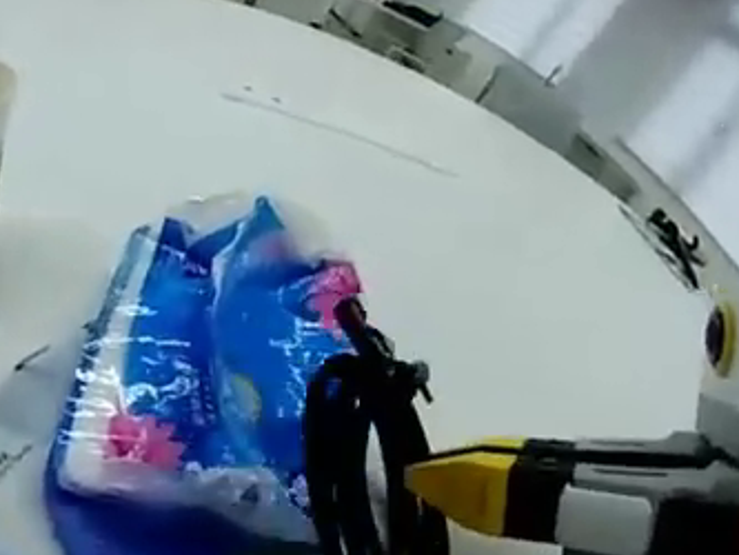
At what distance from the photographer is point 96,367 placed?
148 mm

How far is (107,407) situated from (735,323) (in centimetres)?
22.0

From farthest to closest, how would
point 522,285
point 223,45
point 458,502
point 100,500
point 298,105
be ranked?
point 223,45 → point 298,105 → point 522,285 → point 458,502 → point 100,500

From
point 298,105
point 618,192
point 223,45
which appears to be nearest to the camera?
point 298,105

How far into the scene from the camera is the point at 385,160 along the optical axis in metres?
0.486

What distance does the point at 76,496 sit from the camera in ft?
0.381

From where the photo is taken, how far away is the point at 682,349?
2.176 feet

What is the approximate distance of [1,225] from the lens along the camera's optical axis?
189 millimetres

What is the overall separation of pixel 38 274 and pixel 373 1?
3.378m

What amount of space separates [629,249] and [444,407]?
2.872ft

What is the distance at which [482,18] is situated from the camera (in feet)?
12.084

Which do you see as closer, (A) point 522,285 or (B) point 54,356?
(B) point 54,356

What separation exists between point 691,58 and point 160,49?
3007 mm

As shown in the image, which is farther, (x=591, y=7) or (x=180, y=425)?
(x=591, y=7)

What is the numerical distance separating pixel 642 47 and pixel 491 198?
9.439ft

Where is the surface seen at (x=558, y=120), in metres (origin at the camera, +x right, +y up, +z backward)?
(0.754, 0.659, -1.734)

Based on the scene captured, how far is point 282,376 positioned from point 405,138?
1.524 feet

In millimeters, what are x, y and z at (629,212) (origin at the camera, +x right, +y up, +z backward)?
(874, 255, -1420)

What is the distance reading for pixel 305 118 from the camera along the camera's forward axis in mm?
471

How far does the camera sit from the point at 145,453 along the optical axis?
134 millimetres

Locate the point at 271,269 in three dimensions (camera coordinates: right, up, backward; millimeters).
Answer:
(-43, 4, -204)

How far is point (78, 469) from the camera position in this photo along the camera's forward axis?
11.7cm

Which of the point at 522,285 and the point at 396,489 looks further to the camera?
the point at 522,285
